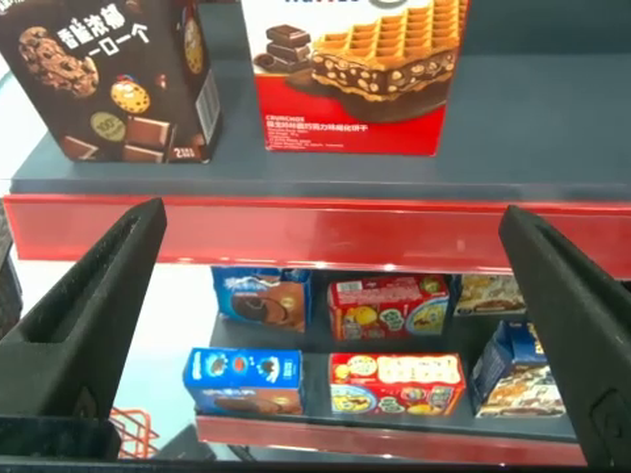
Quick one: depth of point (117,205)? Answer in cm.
22.3 centimetres

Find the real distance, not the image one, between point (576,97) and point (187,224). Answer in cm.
23.6 centimetres

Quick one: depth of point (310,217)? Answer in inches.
8.5 inches

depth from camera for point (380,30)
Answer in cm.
17.7 centimetres

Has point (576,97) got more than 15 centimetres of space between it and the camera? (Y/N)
Y

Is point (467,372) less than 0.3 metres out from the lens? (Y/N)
N

